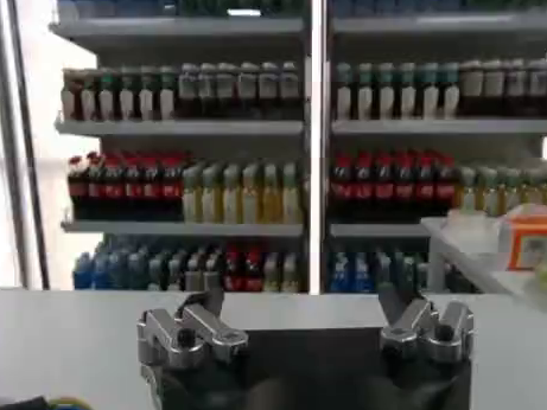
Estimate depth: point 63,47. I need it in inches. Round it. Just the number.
79
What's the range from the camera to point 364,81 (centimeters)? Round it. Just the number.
134
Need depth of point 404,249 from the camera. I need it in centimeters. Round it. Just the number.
149
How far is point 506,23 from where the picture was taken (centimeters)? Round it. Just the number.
127
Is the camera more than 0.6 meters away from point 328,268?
yes
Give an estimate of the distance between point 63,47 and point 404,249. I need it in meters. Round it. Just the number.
1.88
